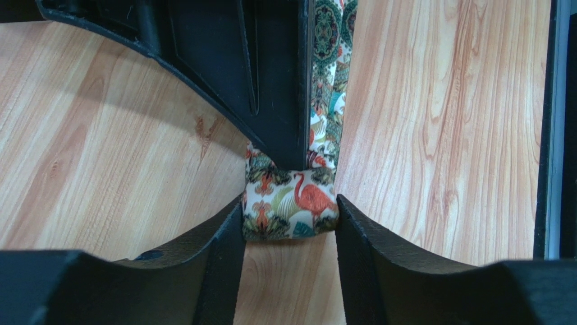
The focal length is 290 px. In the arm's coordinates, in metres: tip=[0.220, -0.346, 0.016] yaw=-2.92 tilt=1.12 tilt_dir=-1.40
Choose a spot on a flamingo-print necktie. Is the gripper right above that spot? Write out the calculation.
Flamingo-print necktie: pixel (289, 201)
Spot straight below the gripper: (291, 202)
Offset right in the picture ≈ -0.003 m
Offset up in the picture ≈ -0.002 m
Picture right, in the arm's axes = (cos(yaw), sin(yaw)) = (cos(-2.92), sin(-2.92)) = (-0.976, -0.220)
Picture up, in the arm's axes = (-sin(yaw), cos(yaw)) = (0.220, -0.976)
Move = offset right × picture right + offset up × picture up = -0.003 × (-0.976, -0.220) + (-0.002) × (0.220, -0.976) = (0.002, 0.003) m
Goal = tip + move = (0.220, -0.346) + (0.002, 0.003) = (0.222, -0.343) m
Length of the move = √(0.002² + 0.003²) = 0.004 m
Lined up (within 0.02 m)? 0.004 < 0.02, so yes
